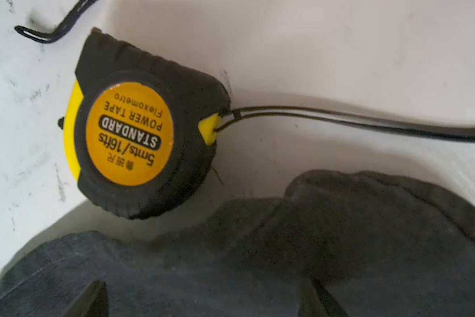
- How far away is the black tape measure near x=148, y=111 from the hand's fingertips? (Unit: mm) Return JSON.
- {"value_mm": 65}
